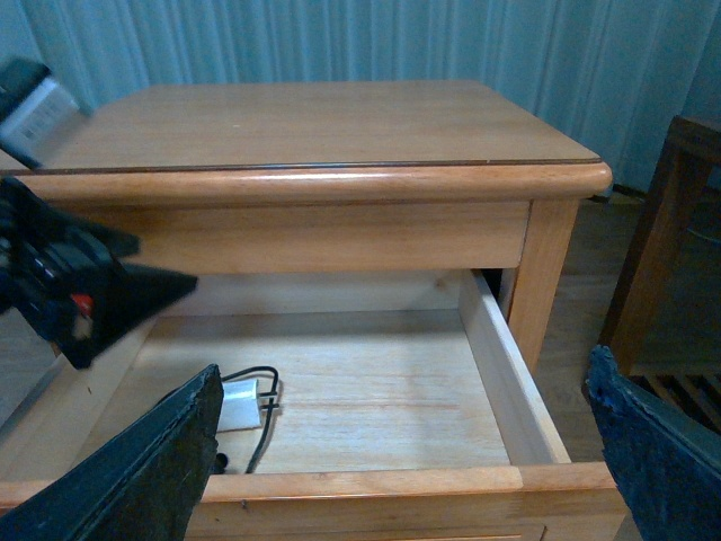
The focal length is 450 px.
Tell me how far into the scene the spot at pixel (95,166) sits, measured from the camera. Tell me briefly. Roughly 314 millimetres.
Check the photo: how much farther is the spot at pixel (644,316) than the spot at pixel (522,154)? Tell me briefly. 350 millimetres, approximately.
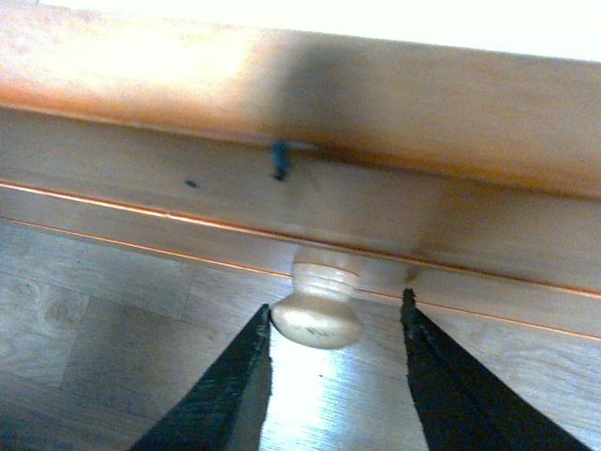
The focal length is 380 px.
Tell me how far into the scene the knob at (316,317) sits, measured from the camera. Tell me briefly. Roughly 90 millimetres.
